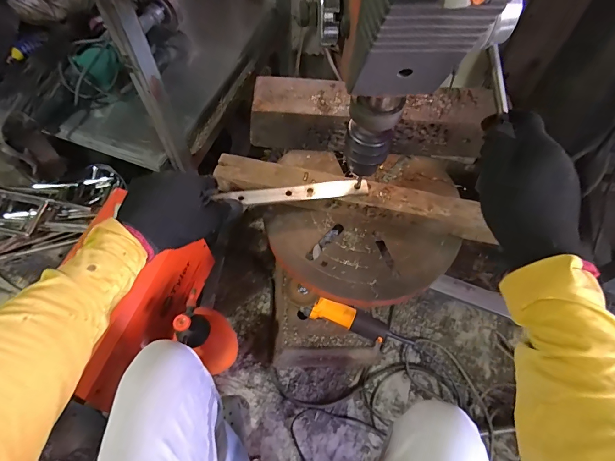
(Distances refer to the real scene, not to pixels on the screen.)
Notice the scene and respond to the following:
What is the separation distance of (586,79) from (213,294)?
1.130 metres

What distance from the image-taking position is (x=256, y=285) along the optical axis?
1141 millimetres

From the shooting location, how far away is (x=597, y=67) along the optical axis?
32.39 inches

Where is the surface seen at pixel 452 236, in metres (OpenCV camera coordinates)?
(0.219, 0.009, 0.543)

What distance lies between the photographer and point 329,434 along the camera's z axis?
3.091ft

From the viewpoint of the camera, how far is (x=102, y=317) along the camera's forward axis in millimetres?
356

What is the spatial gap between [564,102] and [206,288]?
43.51 inches

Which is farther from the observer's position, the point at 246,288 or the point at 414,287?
the point at 246,288

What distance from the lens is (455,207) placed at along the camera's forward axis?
0.521 m

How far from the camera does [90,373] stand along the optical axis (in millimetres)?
667

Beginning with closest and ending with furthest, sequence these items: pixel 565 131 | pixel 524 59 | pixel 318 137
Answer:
pixel 318 137 < pixel 565 131 < pixel 524 59

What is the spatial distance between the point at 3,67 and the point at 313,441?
52.87 inches

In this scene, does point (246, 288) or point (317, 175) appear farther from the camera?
point (246, 288)

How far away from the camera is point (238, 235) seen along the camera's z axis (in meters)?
1.212

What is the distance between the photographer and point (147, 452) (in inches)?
17.95

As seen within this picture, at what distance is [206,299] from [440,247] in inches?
31.07

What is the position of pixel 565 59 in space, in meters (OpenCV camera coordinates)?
(0.629, -0.418, 0.880)

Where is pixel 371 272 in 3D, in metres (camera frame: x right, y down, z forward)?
(0.092, 0.061, 0.516)

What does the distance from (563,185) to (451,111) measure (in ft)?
0.895

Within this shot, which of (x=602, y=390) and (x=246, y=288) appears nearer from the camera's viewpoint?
(x=602, y=390)

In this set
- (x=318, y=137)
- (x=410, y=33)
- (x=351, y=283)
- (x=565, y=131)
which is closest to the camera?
(x=410, y=33)

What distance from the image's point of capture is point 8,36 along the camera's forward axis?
40.15 inches
